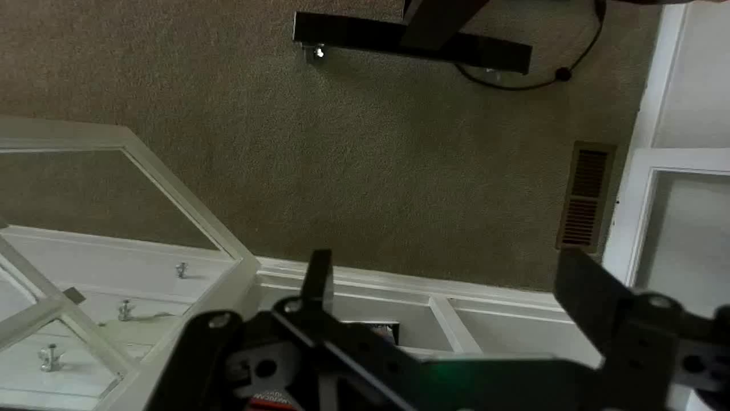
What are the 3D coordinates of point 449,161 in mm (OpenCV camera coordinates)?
(235, -135, 1210)

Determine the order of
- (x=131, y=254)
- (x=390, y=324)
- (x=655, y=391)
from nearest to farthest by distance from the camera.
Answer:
(x=655, y=391) < (x=131, y=254) < (x=390, y=324)

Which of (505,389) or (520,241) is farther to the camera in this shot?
(520,241)

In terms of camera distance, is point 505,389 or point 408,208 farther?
point 408,208

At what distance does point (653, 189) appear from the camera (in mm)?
1195

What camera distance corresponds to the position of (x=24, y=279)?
21.47 inches

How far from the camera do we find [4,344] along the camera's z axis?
1.535 feet

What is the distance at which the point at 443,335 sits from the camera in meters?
1.19

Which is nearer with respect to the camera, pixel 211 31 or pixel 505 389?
pixel 505 389

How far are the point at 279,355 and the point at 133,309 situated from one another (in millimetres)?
797

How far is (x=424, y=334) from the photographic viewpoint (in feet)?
3.88

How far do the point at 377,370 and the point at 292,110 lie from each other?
1.14m

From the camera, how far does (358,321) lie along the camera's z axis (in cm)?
116.3

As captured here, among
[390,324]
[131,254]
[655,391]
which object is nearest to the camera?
[655,391]

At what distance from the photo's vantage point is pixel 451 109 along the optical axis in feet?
3.89

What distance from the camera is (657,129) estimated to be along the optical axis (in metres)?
1.22

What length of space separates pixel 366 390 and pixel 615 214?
140.1 cm

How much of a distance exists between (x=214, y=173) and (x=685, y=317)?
46.88 inches

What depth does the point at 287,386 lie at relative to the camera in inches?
4.55

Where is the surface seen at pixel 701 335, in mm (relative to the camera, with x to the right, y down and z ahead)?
(88, 34, 111)

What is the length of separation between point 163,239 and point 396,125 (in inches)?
27.58

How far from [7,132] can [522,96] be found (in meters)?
1.15

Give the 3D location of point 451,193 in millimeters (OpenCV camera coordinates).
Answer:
(245, -44, 1224)
